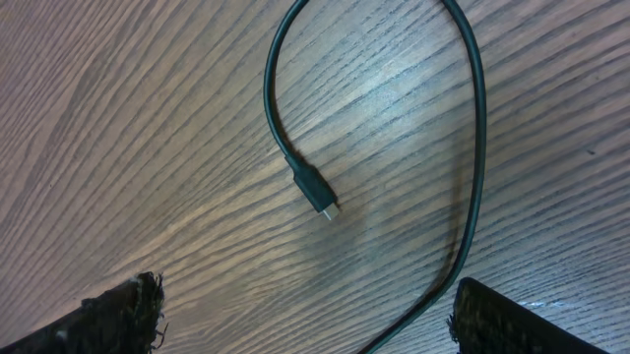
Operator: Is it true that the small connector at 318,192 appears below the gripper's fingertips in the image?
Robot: No.
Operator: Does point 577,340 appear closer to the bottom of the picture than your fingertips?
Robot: Yes.
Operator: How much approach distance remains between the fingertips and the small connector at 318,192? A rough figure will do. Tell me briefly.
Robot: About 0.08m.
